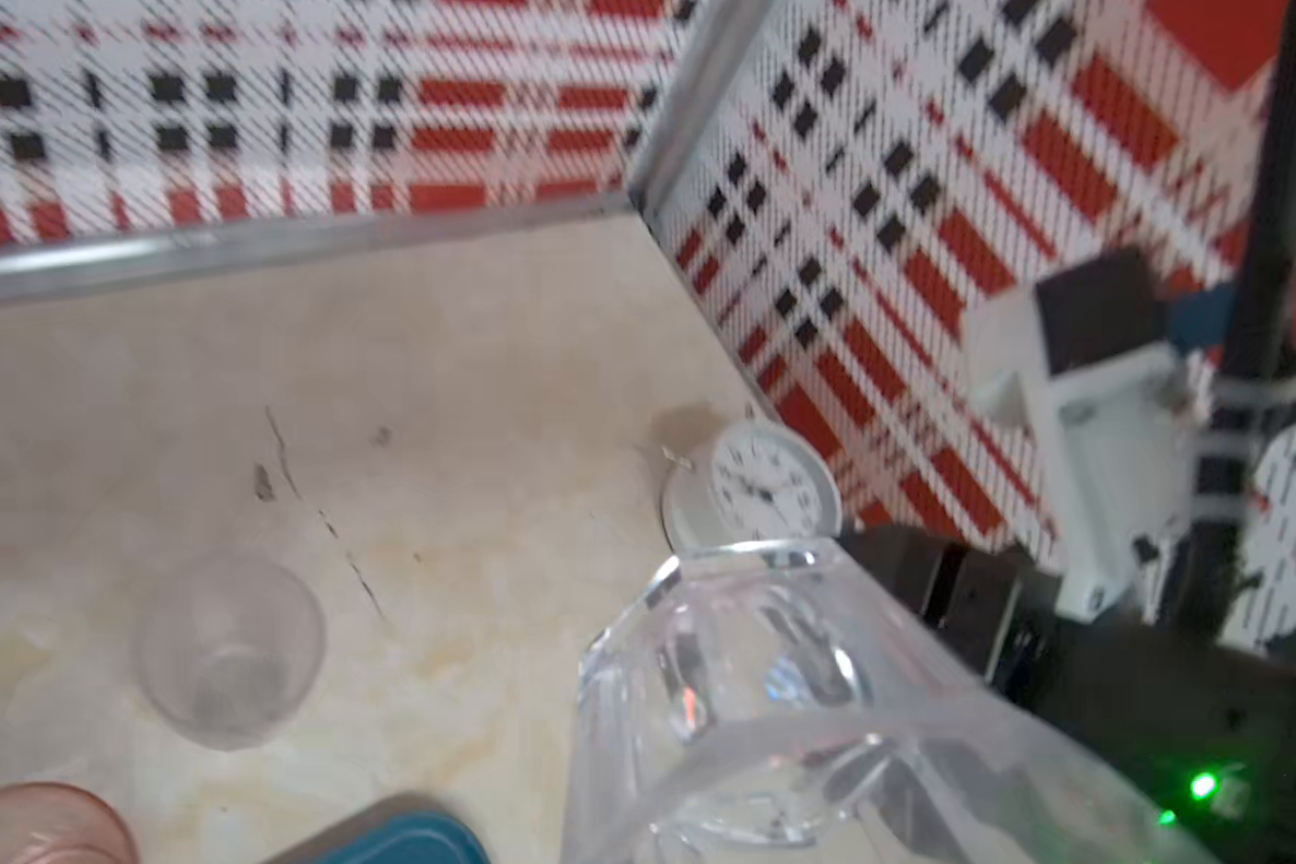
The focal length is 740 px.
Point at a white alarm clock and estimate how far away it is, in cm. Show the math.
Position in the image: (750, 488)
Edges: (664, 491), (831, 472)
Size in pixels = sqrt((831 - 664)**2 + (491 - 472)**2) = 168 px
Actual size ~ 11.7 cm
Distance = focal length * actual size / size in pixels = 740 * 11.7 / 168 = 51.5 cm
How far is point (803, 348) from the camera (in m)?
0.632
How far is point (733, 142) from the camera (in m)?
0.626
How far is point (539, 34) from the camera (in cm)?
52.6
